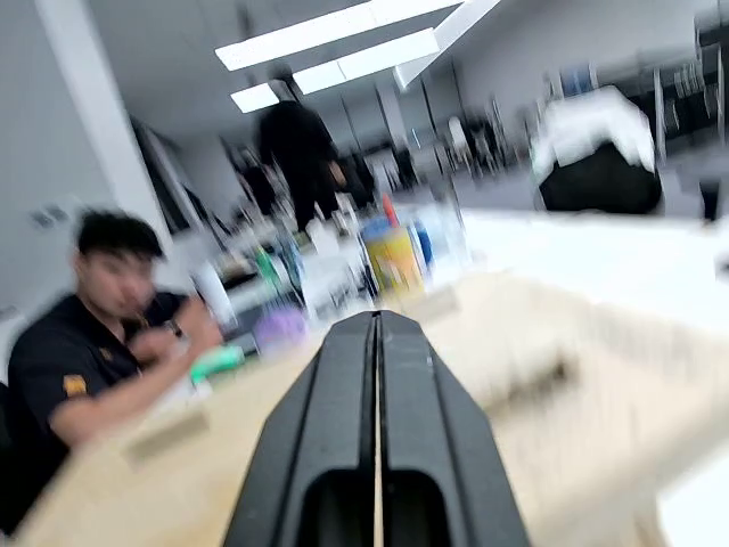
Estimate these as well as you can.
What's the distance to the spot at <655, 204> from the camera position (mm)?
Its depth is about 1369 millimeters.

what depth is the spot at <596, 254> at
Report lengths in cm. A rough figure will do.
Somewhere near 68 centimeters.

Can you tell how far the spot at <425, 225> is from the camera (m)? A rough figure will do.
Depth: 1.08 meters.

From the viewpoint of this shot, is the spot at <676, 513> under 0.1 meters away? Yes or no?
No

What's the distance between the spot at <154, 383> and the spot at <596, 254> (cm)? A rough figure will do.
It comes to 95 centimeters.

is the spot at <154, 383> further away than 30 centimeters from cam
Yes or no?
Yes

